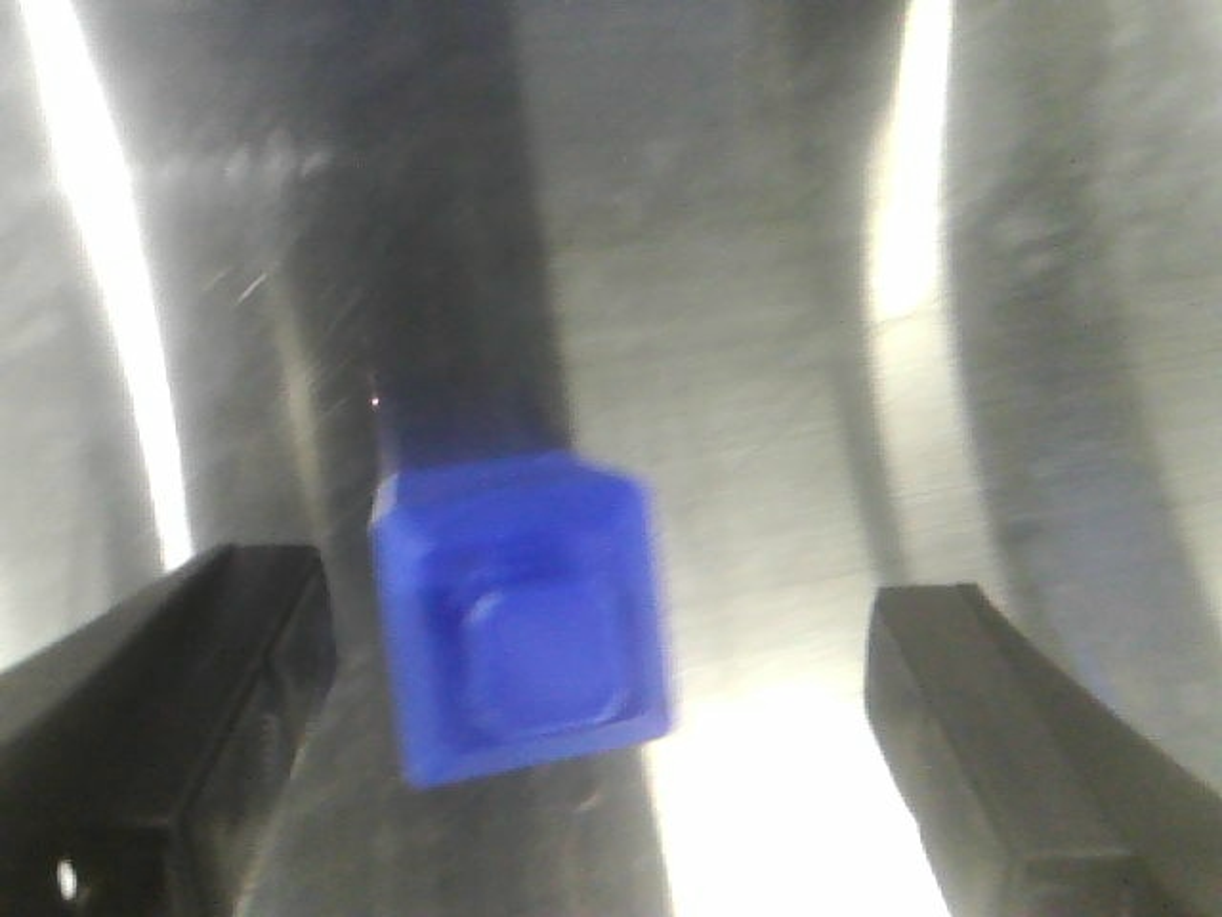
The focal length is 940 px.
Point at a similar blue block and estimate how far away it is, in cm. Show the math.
Pixel: (516, 562)
Edge pixels: (386, 632), (657, 598)
Size in pixels = sqrt((657 - 386)**2 + (632 - 598)**2) = 273 px
Real size ~ 4.3 cm
Depth = focal length * real size / size in pixels = 940 * 4.3 / 273 = 14.8 cm
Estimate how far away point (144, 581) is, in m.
0.200
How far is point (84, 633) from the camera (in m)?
0.089
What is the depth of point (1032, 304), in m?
0.245
